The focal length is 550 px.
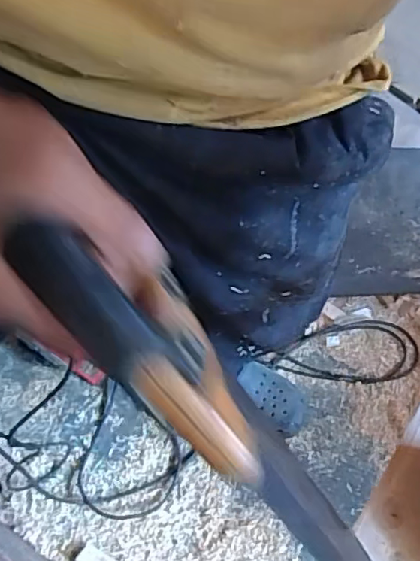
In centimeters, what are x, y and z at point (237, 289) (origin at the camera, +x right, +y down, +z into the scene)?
(3.1, 1.4, 55.0)

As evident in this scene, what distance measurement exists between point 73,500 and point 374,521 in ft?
2.933

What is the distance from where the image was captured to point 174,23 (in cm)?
27.0

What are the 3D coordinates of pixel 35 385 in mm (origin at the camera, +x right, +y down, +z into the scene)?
(-360, 236, 1226)

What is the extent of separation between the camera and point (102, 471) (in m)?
1.123

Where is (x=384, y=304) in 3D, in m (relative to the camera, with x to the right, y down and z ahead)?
(0.427, 0.064, 1.278)

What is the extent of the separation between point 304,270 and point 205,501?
0.701 meters

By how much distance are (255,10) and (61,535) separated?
1048 millimetres

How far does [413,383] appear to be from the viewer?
3.810ft

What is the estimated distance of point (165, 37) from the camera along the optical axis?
281mm

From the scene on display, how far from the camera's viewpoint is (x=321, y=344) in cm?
124.1

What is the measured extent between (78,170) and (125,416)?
1.023 meters

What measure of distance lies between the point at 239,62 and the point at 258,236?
19.3cm

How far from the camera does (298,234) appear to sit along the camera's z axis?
51.8 cm

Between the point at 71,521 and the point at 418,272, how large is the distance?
37.75 inches

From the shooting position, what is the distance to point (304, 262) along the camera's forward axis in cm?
54.4

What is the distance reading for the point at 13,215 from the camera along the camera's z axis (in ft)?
0.743

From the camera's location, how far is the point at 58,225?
231 mm
